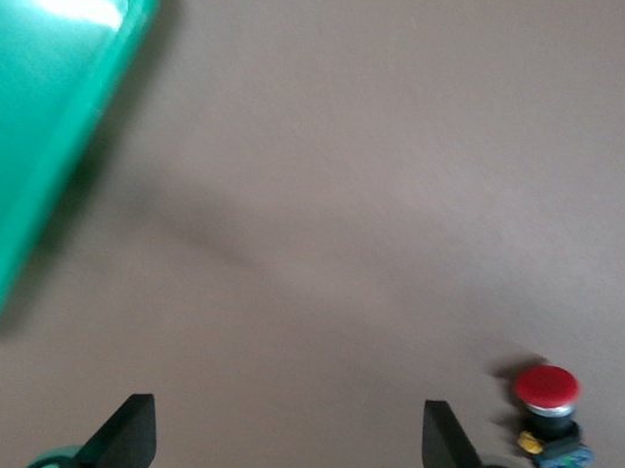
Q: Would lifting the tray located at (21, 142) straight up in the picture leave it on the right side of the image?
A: no
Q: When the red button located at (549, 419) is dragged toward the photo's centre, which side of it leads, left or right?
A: left
